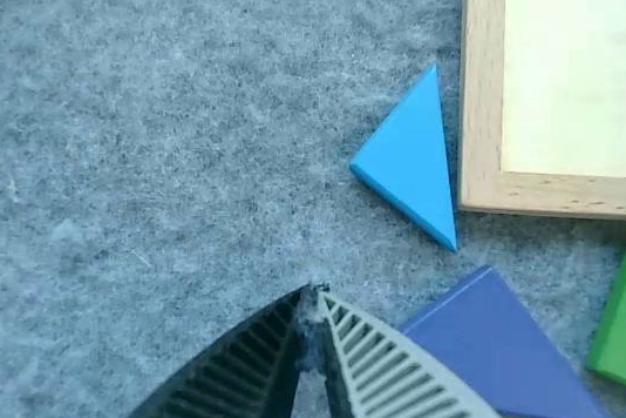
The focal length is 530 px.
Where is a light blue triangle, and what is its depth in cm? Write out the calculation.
Location: (414, 160)
Edges: (351, 167), (447, 157)
Size in pixels = sqrt((447 - 351)^2 + (167 - 157)^2) = 97 px
True size ≈ 2.3 cm
Distance = focal length * true size / size in pixels = 530 * 2.3 / 97 = 12.6 cm
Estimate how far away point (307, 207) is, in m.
0.14
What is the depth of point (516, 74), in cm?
13.5
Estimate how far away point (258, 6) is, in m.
0.14
